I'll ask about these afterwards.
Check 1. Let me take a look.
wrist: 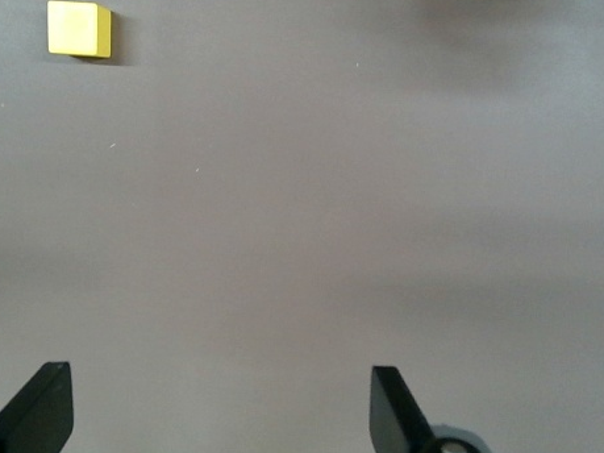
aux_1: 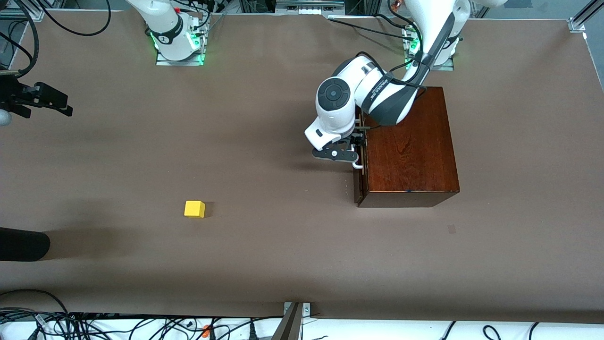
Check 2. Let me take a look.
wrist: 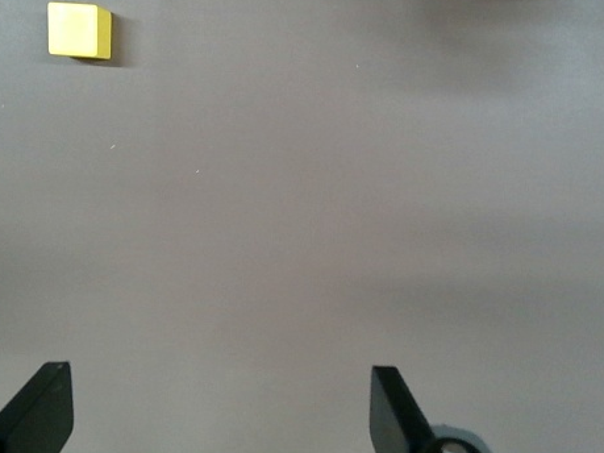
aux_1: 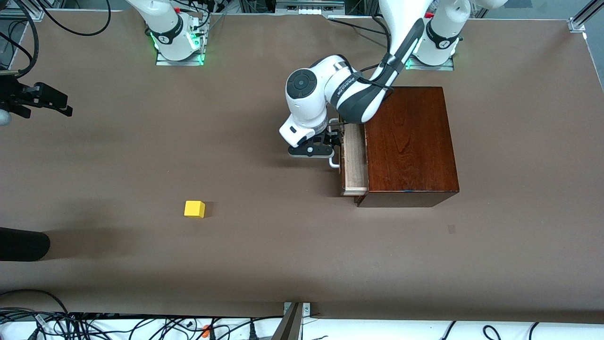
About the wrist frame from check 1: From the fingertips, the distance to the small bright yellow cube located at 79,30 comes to 0.44 m.
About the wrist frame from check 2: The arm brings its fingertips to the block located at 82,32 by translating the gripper 0.16 m to the left, 0.18 m up and 0.36 m forward.
